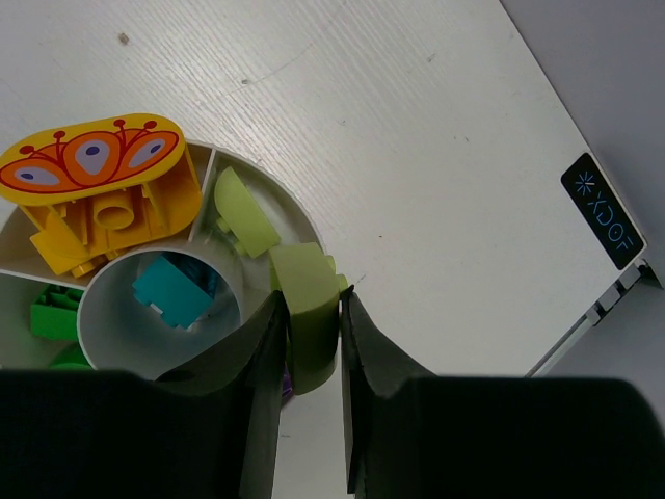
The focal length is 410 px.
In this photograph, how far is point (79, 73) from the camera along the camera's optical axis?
23.8cm

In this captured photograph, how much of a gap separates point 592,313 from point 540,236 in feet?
0.372

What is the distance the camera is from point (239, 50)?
0.843ft

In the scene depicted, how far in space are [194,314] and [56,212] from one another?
0.072 meters

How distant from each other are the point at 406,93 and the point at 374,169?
2.31 inches

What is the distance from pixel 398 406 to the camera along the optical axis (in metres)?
0.043

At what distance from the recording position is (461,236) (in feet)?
1.039

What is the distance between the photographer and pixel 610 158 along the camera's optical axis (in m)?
0.328

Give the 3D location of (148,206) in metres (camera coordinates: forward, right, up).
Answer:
(0.158, -0.072, 0.019)

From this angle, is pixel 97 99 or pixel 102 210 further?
pixel 97 99

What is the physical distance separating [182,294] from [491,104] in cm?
26.0

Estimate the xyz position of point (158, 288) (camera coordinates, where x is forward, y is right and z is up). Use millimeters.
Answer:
(178, -77, -14)

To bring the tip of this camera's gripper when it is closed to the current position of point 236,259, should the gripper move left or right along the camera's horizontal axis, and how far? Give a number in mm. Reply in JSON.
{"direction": "left", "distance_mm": 45}

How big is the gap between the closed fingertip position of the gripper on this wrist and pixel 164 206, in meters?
0.070

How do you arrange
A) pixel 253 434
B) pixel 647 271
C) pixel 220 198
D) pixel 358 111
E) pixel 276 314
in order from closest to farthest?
pixel 253 434 → pixel 276 314 → pixel 220 198 → pixel 358 111 → pixel 647 271

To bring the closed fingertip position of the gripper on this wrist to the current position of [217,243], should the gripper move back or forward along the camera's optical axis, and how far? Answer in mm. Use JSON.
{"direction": "forward", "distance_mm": 51}

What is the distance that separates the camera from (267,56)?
0.262 m

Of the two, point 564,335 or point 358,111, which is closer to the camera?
point 358,111

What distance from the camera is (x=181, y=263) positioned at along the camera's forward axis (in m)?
0.188

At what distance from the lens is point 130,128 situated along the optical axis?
0.493ft

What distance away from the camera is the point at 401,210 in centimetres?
30.1

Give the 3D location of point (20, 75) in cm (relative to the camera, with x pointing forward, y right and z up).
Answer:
(23.2, -18.0, 10.4)

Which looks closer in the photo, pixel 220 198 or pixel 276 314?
pixel 276 314

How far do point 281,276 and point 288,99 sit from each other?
0.560 feet

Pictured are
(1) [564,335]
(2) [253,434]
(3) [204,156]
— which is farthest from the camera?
(1) [564,335]

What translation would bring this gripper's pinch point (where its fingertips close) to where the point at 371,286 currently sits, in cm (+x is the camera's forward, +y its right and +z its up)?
(15.6, 3.5, -0.6)

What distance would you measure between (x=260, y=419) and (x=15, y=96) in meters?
0.253
